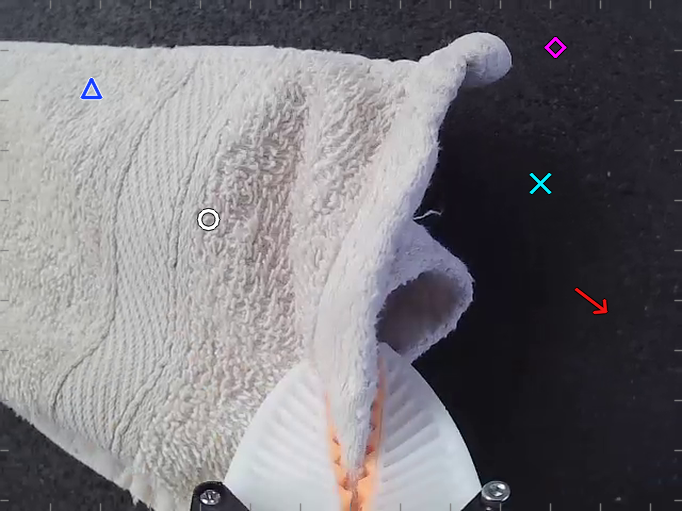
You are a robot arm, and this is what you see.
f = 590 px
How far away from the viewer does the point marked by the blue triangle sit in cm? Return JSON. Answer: {"value_cm": 13.8}
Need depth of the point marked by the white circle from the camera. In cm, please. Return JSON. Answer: {"value_cm": 12.2}
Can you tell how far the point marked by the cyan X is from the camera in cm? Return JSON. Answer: {"value_cm": 12.0}
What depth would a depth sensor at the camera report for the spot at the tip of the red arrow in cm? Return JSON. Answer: {"value_cm": 11.1}
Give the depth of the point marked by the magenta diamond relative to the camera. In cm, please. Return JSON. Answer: {"value_cm": 12.5}
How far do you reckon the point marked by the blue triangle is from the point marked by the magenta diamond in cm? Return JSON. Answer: {"value_cm": 12.1}
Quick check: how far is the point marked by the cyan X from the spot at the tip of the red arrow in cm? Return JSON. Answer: {"value_cm": 3.1}
